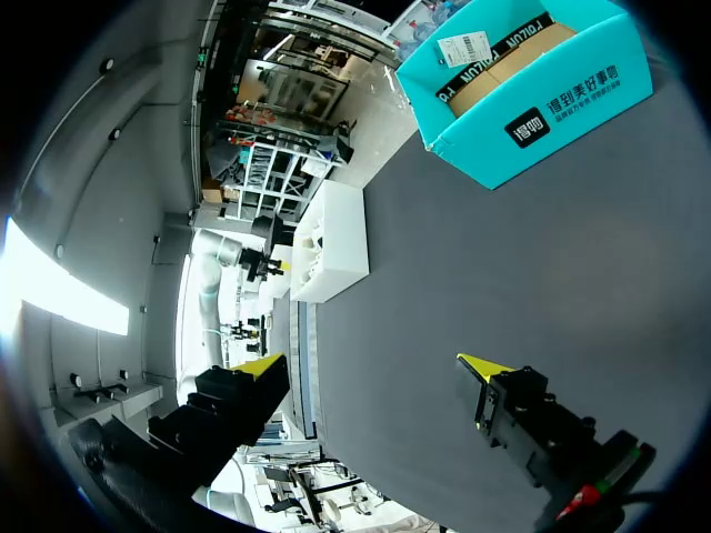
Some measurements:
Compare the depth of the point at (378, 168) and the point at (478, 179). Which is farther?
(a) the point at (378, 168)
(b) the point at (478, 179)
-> a
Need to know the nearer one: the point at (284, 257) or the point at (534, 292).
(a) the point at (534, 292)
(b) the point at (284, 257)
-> a
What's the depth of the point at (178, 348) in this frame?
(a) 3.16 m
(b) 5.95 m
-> a
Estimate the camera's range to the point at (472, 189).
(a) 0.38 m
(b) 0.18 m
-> a
